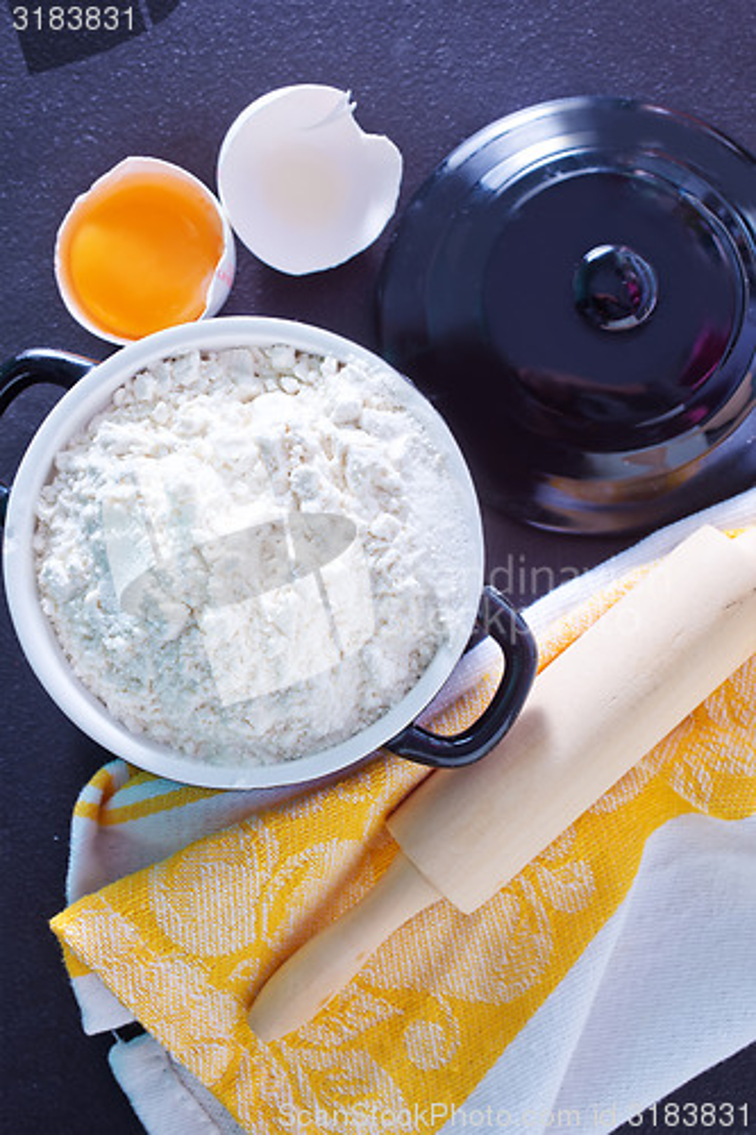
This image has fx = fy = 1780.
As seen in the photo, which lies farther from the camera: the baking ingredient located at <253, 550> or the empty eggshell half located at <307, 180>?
The empty eggshell half is the farther one.
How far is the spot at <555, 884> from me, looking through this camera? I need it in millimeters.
Somewhere near 486 millimeters.
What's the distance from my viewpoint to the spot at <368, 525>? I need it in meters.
Maybe 0.409 meters.
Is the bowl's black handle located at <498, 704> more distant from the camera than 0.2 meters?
Yes
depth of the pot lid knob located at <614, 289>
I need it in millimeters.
Roughly 422 millimeters from the viewpoint.
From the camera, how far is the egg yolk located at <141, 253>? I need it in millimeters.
Approximately 475 millimeters.
